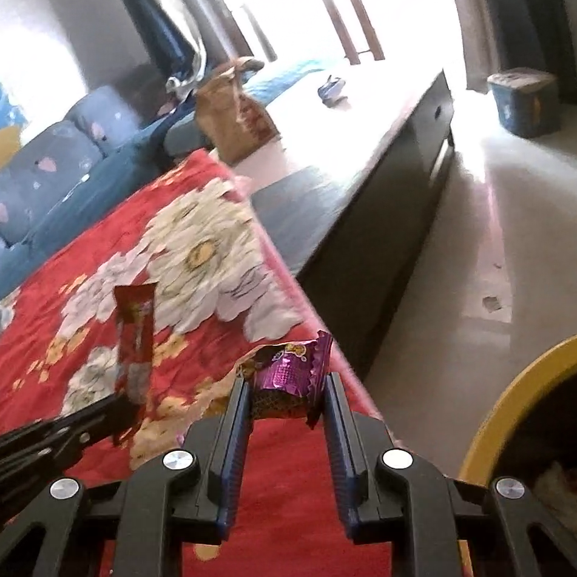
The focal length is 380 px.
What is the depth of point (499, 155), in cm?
126.1
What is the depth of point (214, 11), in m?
2.141
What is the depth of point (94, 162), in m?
2.483
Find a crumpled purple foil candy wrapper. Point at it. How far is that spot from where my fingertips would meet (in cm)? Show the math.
Where the fingertips would meet: at (285, 404), depth: about 12.9 cm
Crumpled purple foil candy wrapper: at (289, 378), depth: about 11.4 cm
Ahead = object depth - fingertip depth = 11.4 - 12.9 = -1.5 cm
Right of the fingertips: about 0.1 cm
Down from the fingertips: about -1.3 cm
Total distance = sqrt(ahead^2 + right^2 + down^2) = sqrt((-1.5)^2 + 0.1^2 + (-1.3)^2) = 2.0 cm
